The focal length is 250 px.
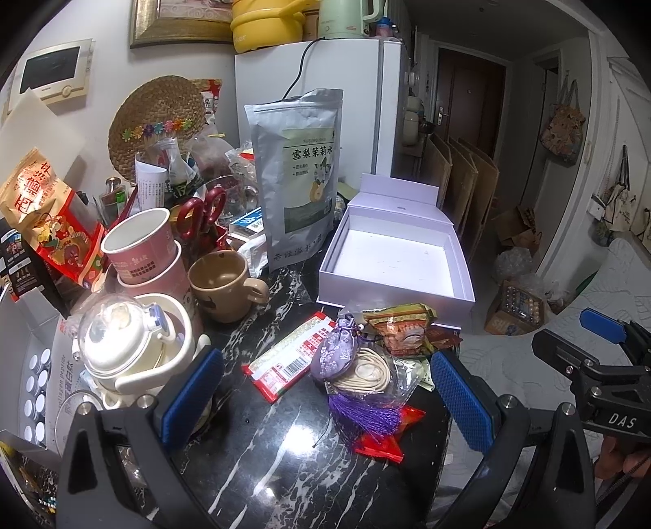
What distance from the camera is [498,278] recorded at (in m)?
1.42

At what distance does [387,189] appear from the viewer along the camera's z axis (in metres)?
0.66

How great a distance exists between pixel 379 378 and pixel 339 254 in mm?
257

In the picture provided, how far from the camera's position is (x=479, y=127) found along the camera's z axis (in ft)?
7.89

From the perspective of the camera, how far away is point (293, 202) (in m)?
0.37

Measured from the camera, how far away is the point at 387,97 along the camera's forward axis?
0.51m

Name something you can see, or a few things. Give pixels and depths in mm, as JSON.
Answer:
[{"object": "empty white box", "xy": [391, 264], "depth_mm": 437}, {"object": "tassel", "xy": [366, 414], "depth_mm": 208}, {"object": "silver pouch", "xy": [300, 178], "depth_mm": 358}, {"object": "cream coil", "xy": [372, 372], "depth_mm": 259}, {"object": "red-and-white snack packet", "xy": [288, 358], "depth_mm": 290}, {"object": "red foil wrapper", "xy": [387, 441], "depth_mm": 195}]

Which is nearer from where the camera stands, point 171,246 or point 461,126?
point 171,246

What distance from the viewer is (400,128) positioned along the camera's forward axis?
2.125ft

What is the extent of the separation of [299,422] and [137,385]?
173 mm

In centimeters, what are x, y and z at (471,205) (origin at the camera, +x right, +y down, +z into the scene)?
(56.8, -26.8, 81.7)

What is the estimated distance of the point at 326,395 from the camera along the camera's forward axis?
26.4 cm

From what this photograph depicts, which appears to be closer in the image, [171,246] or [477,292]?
[171,246]

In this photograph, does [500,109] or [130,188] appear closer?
[130,188]

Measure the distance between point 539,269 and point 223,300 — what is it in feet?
5.84

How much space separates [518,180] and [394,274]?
2.81 m

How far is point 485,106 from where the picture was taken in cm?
217.7

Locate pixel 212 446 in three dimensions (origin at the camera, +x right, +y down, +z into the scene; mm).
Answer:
(-122, 186, 205)
